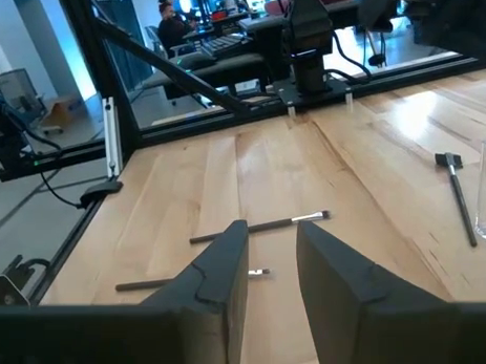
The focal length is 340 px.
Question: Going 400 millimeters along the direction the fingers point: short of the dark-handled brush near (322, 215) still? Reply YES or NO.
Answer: NO

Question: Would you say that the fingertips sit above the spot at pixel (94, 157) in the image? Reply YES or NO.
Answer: NO

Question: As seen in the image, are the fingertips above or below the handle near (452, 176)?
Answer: Below

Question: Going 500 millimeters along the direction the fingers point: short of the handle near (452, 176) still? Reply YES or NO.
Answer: NO

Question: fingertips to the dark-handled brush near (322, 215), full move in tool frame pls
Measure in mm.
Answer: Right: 69 millimeters, then down: 97 millimeters, then forward: 205 millimeters

